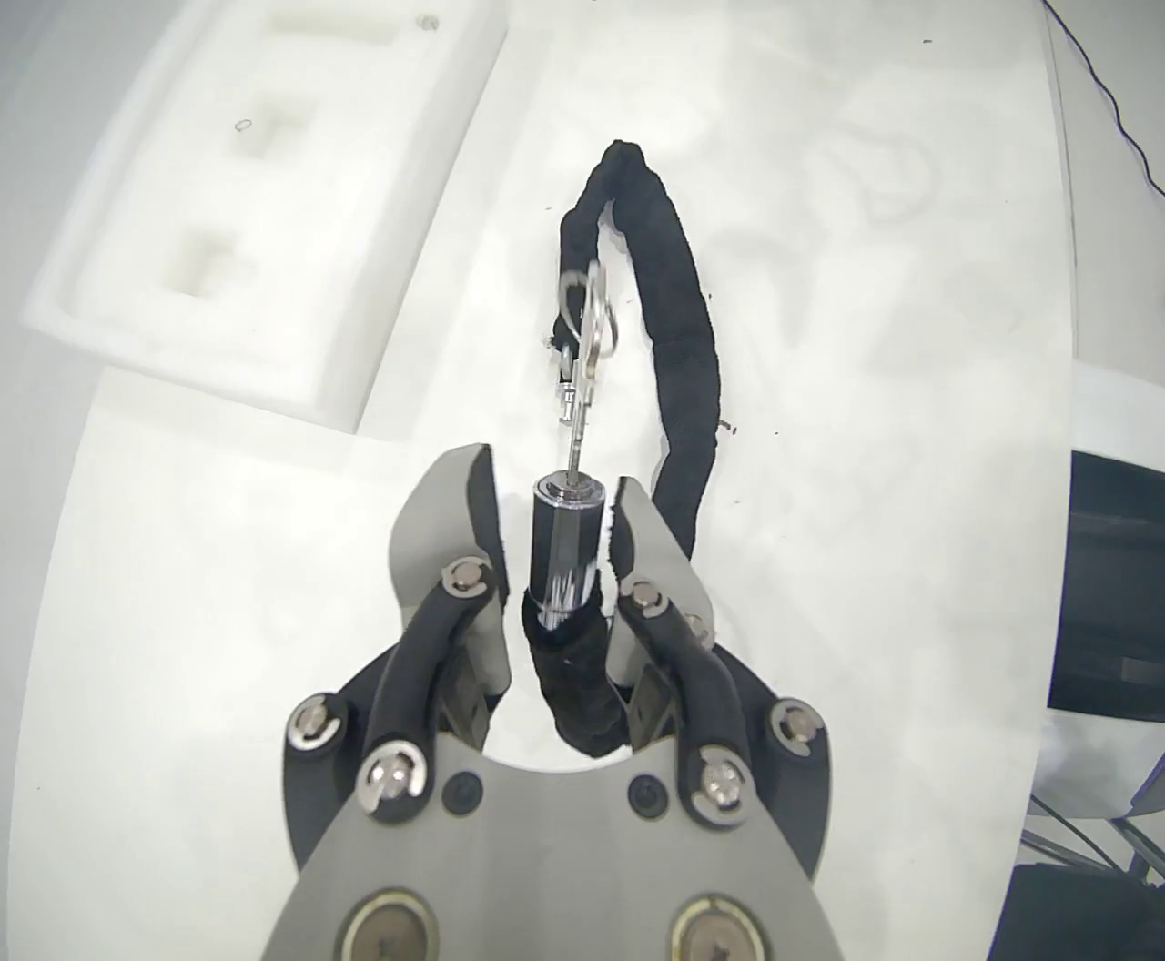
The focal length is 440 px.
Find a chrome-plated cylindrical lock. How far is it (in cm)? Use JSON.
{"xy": [568, 505], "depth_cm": 9.4}
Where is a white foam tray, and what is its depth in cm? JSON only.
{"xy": [240, 241], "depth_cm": 23.5}
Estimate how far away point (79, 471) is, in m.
0.248
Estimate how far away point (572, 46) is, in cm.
27.5
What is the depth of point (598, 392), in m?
0.247
